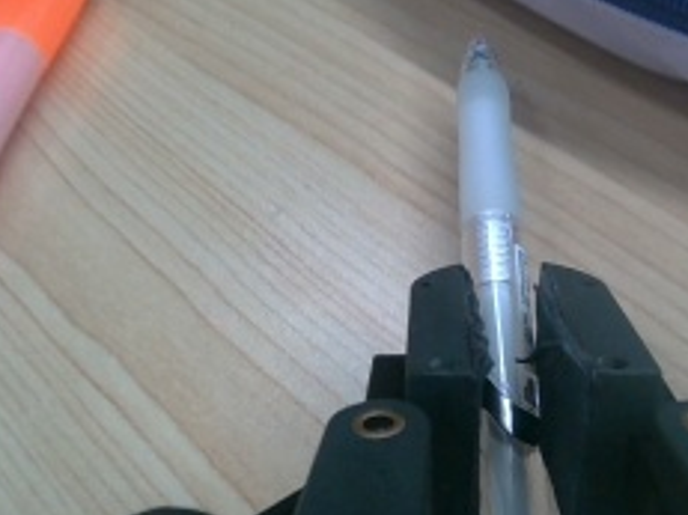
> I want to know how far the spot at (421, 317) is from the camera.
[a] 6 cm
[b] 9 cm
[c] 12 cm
[b]
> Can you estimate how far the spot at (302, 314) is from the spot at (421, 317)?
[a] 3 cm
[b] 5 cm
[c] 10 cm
[b]
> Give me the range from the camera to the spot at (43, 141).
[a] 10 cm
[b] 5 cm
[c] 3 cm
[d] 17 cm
[d]
